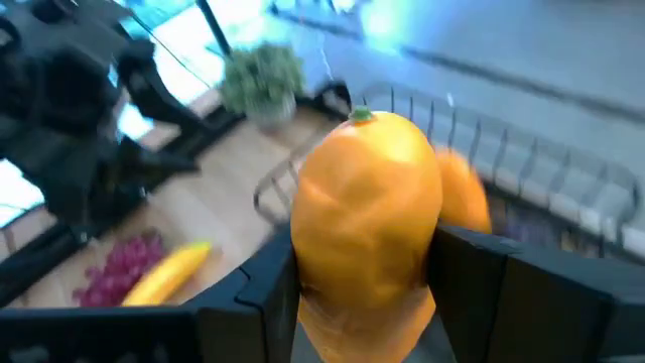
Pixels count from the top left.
the depth at the orange mango at (365, 216)? I need it in inches. Reply in plain English. -> Approximately 3.3 inches.
The spot at pixel (217, 110) closer than 10 inches to the lens? -> No.
Which of these two is further from the camera: the spot at pixel (73, 249), the spot at pixel (477, 275)? Reply in plain English. -> That's the spot at pixel (73, 249).
Which is closer: the spot at pixel (344, 303), the spot at pixel (385, 79)? Reply in plain English. -> The closer one is the spot at pixel (344, 303).
Estimate the distance between the camera and the spot at pixel (263, 206). I need it in inches. Reply in plain English. -> 19.6 inches from the camera.
Give me the depth of the spot at pixel (475, 106). I need it in inches. Reply in plain English. -> 66.3 inches or so.
